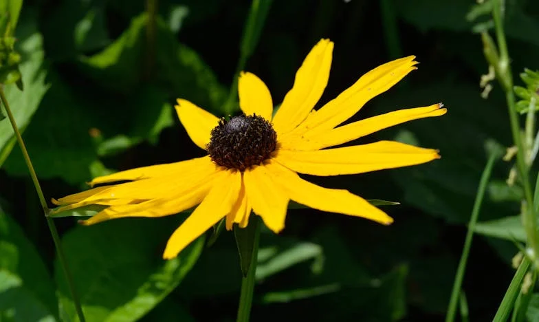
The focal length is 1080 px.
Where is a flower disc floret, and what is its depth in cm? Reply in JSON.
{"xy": [242, 142], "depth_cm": 23.3}
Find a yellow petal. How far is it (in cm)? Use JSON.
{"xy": [361, 128], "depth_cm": 21.9}
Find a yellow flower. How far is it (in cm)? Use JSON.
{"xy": [265, 155], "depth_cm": 23.2}
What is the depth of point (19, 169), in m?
0.307
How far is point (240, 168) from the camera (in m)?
0.231
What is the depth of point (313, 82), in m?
0.244
